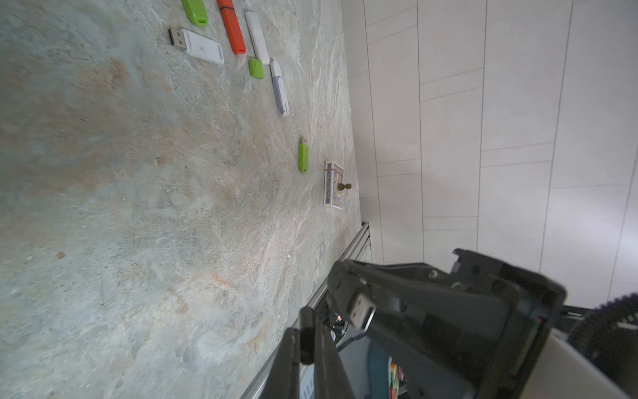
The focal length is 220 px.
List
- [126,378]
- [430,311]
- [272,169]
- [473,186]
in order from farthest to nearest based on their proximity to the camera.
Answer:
[473,186] > [272,169] > [126,378] > [430,311]

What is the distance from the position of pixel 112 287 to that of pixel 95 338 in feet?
0.099

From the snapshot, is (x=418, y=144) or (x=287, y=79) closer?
(x=287, y=79)

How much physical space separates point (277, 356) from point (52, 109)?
18.0 centimetres

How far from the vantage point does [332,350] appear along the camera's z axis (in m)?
0.075

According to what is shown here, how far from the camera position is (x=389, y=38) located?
562mm

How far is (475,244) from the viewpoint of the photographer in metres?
0.625

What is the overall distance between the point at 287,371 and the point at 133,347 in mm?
165

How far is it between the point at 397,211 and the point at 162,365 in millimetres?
647

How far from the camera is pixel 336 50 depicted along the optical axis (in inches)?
20.43

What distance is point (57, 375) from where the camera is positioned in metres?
0.130

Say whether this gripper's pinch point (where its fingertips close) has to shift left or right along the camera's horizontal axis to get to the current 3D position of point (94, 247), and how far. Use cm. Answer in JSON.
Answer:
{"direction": "left", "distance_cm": 14.0}

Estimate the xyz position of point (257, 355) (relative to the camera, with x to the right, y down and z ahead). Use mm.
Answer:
(-66, 171, 279)

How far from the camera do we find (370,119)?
2.094ft

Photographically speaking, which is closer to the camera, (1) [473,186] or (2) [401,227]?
(1) [473,186]

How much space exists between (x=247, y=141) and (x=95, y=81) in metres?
0.137

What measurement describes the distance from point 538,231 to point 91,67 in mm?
837

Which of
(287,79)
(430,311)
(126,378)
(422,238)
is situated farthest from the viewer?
(422,238)

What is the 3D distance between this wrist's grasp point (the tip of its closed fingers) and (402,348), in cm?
6.1

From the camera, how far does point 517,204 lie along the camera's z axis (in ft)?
1.831

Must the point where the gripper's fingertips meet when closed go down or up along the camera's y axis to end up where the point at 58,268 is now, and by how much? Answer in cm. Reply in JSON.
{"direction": "up", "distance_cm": 1.8}

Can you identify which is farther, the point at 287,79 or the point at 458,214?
the point at 458,214

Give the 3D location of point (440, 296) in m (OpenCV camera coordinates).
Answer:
(0.071, 0.044, 0.122)

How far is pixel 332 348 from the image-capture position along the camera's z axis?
0.251 ft

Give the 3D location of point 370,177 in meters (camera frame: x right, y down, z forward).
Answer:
(0.186, -0.091, 0.689)

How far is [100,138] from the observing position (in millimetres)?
148

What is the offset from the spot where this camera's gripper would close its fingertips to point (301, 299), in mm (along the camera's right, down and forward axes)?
(-14, 91, 277)
